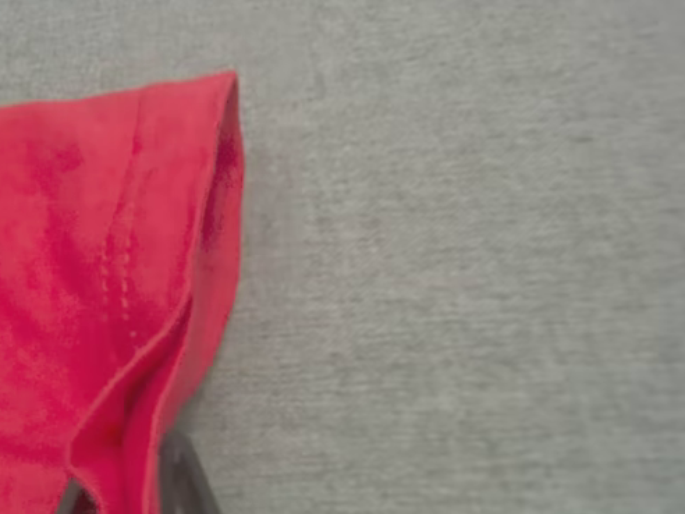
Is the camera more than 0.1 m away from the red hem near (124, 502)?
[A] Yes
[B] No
B
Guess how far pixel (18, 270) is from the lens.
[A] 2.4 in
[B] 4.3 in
B
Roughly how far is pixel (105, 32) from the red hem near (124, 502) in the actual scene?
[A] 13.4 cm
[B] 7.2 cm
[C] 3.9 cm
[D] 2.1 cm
A
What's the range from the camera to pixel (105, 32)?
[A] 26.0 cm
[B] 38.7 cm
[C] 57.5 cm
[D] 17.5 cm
D
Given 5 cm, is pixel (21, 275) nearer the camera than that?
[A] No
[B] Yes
A
